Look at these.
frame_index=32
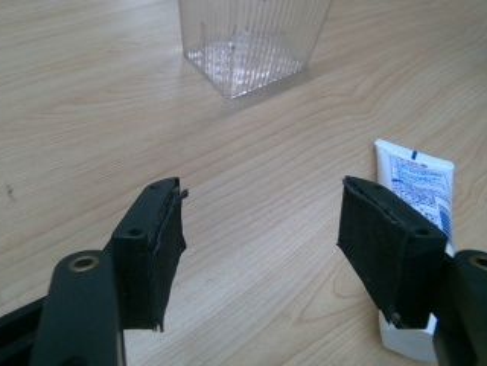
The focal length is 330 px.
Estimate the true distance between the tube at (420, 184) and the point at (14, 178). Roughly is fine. Around 0.28 m
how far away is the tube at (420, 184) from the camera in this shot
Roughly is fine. Around 0.23 m
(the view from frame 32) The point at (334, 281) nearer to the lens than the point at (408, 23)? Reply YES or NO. YES
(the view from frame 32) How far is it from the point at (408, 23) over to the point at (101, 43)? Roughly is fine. Around 0.35 m
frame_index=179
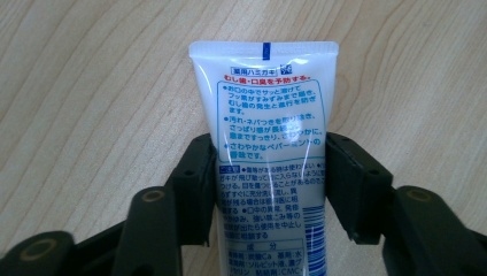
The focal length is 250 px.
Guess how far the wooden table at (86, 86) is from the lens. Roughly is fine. Around 0.11 m
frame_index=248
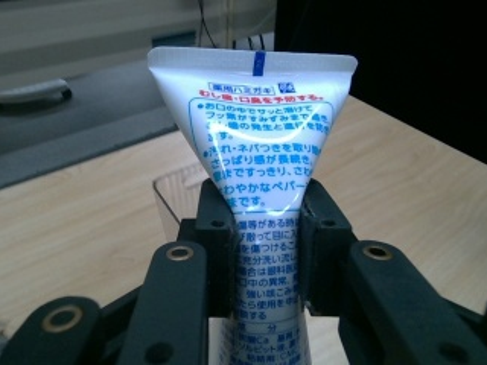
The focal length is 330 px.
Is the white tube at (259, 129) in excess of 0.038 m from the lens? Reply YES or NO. YES
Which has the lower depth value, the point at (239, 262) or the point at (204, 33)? The point at (239, 262)
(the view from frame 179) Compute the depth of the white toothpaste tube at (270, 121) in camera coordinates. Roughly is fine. Around 0.08 m
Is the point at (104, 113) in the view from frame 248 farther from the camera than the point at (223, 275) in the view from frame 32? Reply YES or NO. YES
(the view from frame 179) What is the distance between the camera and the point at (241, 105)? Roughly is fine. Around 0.08 m
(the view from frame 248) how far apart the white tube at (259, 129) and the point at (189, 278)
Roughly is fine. Around 0.05 m
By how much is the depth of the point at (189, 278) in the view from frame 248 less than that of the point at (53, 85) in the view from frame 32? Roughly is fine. 0.21 m
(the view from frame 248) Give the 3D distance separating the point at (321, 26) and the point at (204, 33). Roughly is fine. Around 0.54 m
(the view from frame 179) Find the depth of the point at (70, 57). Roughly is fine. Around 0.10 m
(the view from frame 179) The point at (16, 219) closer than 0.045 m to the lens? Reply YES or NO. NO
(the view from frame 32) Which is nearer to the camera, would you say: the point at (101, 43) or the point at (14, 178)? The point at (14, 178)
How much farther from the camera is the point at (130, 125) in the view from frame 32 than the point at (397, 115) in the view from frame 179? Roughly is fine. 0.14 m
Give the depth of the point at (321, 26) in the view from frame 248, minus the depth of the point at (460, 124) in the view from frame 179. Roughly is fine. 1.10 m
